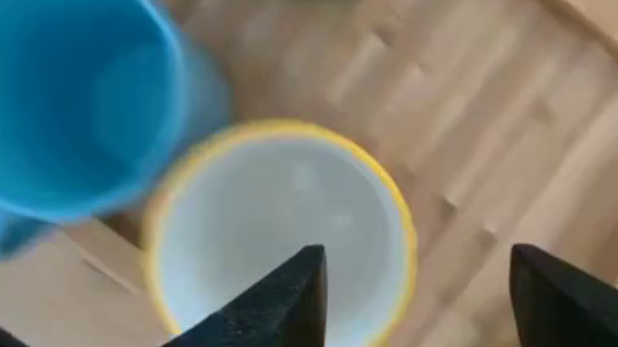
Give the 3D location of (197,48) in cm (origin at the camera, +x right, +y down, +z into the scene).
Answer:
(-4.9, -5.6, 24.8)

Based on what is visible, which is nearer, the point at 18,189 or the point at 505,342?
the point at 18,189

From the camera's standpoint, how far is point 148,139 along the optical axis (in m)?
0.28

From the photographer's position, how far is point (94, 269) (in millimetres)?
295

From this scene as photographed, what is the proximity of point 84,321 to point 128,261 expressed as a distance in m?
0.05

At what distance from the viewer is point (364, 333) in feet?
0.57

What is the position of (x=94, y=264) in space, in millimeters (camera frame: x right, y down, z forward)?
(-109, 47, 290)

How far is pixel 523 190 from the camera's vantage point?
26.9cm

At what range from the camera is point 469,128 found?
0.27m

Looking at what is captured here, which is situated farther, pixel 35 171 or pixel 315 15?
pixel 315 15

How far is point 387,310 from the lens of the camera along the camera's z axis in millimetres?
172

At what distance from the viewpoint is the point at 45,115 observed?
9.67 inches

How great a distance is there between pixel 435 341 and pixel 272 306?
22.4cm

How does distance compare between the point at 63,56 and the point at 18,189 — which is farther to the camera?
the point at 63,56

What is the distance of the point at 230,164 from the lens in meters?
0.17

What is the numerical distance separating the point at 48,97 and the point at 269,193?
0.426 ft

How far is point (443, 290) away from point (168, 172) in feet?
0.52
